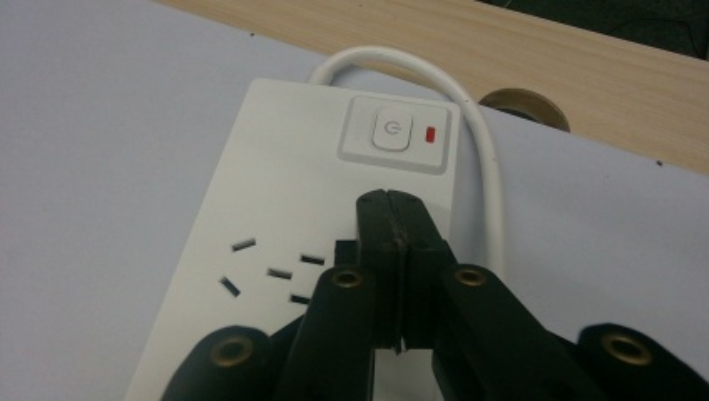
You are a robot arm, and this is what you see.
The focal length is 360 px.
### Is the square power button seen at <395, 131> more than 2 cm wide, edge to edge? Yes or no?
Yes.

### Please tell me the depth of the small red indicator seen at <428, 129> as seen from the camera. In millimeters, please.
131 mm.

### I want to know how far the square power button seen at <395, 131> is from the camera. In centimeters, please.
13.1 cm.

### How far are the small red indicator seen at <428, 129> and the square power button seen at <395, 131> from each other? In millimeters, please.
12 mm.

